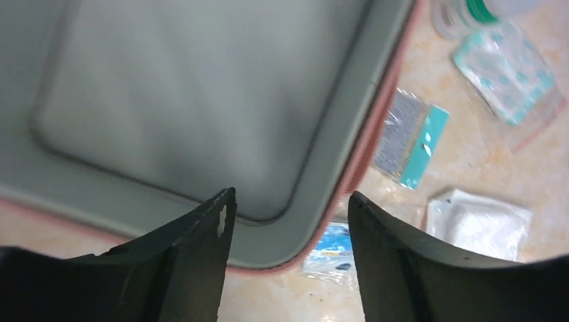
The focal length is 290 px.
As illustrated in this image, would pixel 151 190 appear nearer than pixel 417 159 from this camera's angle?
Yes

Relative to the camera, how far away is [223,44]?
225 millimetres

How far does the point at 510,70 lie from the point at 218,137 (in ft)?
0.884

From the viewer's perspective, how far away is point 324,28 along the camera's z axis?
23.7 cm

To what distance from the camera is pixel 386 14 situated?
0.179 metres

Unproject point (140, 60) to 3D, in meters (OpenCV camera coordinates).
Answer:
(-0.112, -0.076, 0.217)

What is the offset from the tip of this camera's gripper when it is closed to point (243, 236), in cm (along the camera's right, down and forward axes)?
(-3.4, 3.7, 6.6)

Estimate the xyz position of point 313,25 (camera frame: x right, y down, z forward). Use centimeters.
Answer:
(2.0, -11.0, 23.6)

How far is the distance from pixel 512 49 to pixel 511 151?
95 mm

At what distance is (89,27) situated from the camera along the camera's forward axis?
20.9 cm

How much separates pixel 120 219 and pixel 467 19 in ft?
0.932

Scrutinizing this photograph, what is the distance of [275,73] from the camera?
0.766ft

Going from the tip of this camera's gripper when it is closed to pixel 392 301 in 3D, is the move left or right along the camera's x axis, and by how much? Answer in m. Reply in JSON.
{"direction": "right", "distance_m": 0.030}

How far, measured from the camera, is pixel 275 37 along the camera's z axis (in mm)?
231

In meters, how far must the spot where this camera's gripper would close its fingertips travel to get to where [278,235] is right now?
0.067

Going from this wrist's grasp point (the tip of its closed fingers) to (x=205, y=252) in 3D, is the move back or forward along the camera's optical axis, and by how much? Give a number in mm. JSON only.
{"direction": "back", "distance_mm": 49}

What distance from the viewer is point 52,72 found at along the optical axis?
0.698 ft

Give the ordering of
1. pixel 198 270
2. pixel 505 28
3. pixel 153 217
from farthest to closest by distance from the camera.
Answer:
pixel 505 28 → pixel 153 217 → pixel 198 270

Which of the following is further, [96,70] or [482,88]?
[482,88]

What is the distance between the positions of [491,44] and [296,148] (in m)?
0.201

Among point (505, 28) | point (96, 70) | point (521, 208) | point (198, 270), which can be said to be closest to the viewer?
point (198, 270)

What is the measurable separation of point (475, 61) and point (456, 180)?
0.111 m

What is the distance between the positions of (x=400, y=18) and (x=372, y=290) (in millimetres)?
145

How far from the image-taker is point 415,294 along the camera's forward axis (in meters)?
0.069

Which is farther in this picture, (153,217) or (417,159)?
(417,159)

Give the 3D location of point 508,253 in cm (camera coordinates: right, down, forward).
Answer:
(22.7, 9.6, 29.7)

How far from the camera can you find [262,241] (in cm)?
20.5
